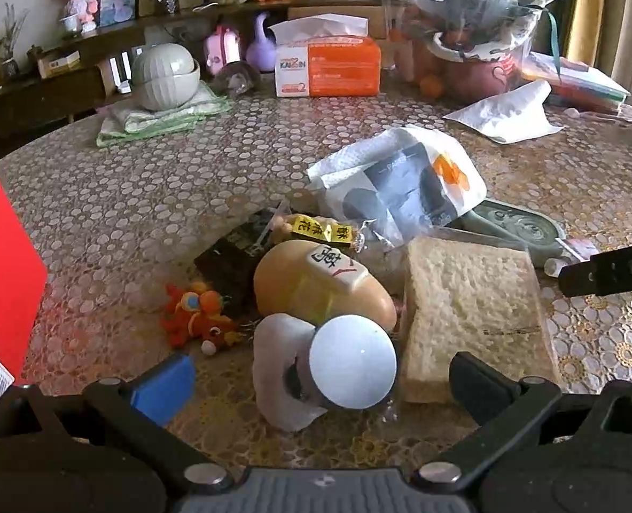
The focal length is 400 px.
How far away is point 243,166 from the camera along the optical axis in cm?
35.9

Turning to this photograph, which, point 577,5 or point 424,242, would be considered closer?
point 424,242

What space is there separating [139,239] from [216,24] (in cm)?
165.4

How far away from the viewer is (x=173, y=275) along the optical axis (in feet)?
0.839

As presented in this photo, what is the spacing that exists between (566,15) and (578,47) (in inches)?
5.71

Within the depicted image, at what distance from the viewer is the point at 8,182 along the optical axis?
15.19 inches

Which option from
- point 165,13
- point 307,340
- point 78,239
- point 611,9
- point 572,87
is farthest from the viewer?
point 165,13

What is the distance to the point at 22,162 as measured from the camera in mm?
423

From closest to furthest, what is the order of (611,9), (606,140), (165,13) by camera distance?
(606,140) < (611,9) < (165,13)

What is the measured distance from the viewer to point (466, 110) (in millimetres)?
422

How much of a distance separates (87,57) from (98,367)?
1.872m

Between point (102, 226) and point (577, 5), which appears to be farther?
point (577, 5)

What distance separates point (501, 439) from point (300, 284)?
131mm

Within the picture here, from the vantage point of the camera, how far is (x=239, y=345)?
21.3cm

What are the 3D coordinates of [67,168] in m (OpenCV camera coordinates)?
(-0.286, -0.101, 0.390)

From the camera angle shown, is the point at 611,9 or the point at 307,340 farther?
the point at 611,9

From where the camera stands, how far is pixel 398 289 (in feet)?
0.700

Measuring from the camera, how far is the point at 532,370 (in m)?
0.165

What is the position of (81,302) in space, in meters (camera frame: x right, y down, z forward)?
(-0.160, 0.031, 0.239)

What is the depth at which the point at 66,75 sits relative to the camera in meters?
1.436

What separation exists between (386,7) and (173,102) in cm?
29.9

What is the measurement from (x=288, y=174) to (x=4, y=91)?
6.733 ft

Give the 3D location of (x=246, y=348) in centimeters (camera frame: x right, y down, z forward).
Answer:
(-3.8, 5.0, 21.2)
